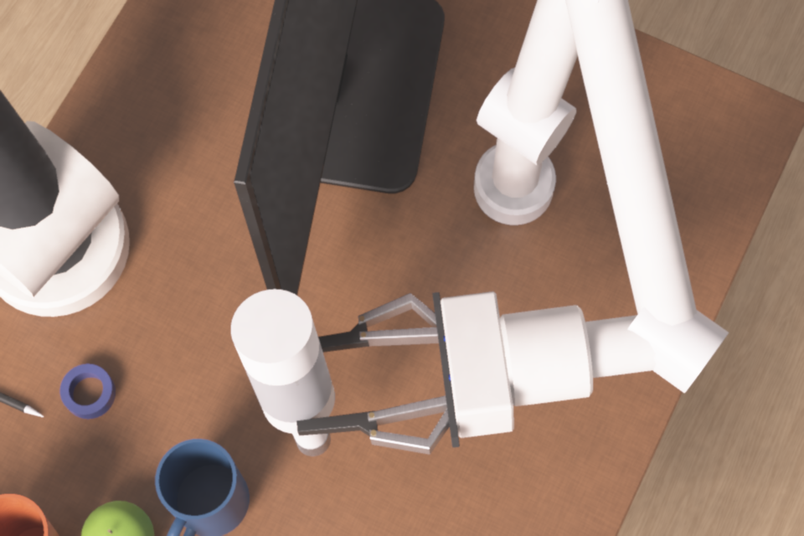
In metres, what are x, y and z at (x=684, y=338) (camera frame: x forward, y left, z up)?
(1.125, -0.220, -0.055)

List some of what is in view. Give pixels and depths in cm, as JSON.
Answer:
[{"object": "bottle", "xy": [285, 363], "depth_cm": 105.1}]

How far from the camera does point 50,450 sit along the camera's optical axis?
135.1cm

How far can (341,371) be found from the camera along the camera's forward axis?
1374 millimetres

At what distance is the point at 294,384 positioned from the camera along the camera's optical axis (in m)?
1.09

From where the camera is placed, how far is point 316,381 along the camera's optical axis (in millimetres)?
1109

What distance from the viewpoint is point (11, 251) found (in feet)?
4.13

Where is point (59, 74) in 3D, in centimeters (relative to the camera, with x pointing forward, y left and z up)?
(233.6, 55.3, 31.3)

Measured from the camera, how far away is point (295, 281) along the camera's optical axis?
1269mm

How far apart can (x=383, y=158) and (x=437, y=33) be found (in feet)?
0.48

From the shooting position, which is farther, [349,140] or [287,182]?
[349,140]

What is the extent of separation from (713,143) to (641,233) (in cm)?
37.1

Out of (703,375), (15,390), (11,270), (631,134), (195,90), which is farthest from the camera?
(703,375)

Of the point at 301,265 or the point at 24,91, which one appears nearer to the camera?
the point at 301,265

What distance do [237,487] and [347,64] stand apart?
0.46 m

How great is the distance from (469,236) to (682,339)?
1.118 ft

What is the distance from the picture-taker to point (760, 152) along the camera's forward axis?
144.3cm

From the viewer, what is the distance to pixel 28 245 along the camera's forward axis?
4.152 ft
